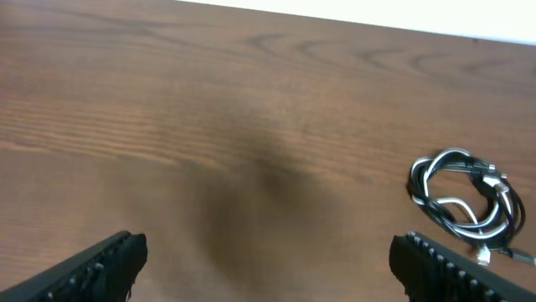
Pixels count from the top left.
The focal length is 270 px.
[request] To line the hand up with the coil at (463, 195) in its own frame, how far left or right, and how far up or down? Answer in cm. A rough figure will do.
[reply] It's 25 cm to the right and 14 cm down in the gripper's frame.
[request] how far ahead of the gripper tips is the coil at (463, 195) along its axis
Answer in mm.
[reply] Roughly 221 mm ahead of the tips.
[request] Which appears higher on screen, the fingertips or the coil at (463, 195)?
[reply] The coil at (463, 195) is higher in the photo.
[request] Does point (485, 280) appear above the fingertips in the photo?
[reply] No.
